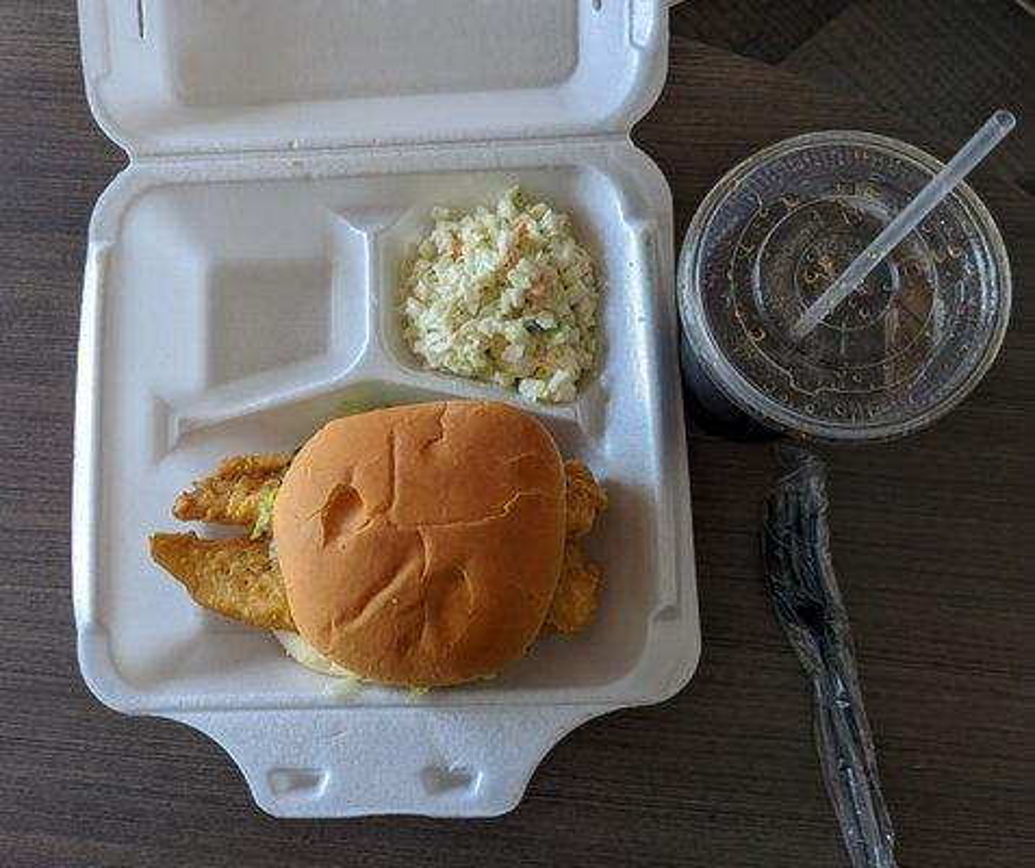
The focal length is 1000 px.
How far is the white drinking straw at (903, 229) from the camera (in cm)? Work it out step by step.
Edge pixels: (1012, 112), (794, 337)
Real span ≈ 8.7 cm
Span in pixels = sqrt((1012 - 794)^2 + (337 - 112)^2) = 313 px
Depth = focal length * real span / span in pixels = 1000 * 8.7 / 313 = 27.8 cm
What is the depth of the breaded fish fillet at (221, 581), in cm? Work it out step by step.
Edge pixels: (151, 536), (294, 630)
Real span ≈ 5.7 cm
Span in pixels = sqrt((294 - 151)^2 + (630 - 536)^2) = 171 px
Depth = focal length * real span / span in pixels = 1000 * 5.7 / 171 = 33.3 cm
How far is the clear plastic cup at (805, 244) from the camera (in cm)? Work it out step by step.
Edge pixels: (676, 285), (1012, 285)
Real span ≈ 10.3 cm
Span in pixels = 1012 - 676 = 336 px
Depth = focal length * real span / span in pixels = 1000 * 10.3 / 336 = 30.7 cm
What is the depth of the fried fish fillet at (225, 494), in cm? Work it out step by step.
Edge pixels: (172, 513), (292, 455)
Real span ≈ 4.6 cm
Span in pixels = sqrt((292 - 172)^2 + (513 - 455)^2) = 133 px
Depth = focal length * real span / span in pixels = 1000 * 4.6 / 133 = 34.6 cm
